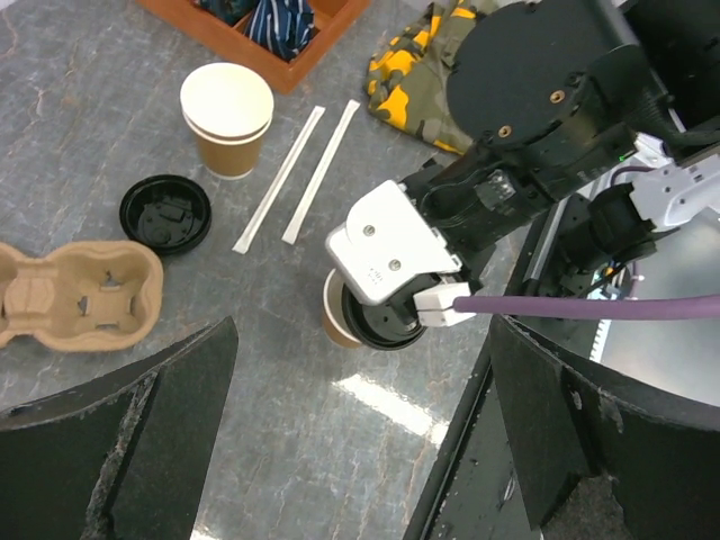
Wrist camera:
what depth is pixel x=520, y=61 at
Around 0.170 metres.
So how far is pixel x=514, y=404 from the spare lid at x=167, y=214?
Around 0.443 metres.
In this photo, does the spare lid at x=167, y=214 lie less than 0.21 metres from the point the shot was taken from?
No.
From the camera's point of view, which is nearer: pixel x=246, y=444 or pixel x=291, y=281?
Pixel x=246, y=444.
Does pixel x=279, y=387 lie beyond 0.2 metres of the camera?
Yes.
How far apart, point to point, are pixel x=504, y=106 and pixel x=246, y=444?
Around 0.387 metres.
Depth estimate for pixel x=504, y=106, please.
Around 0.174 metres.
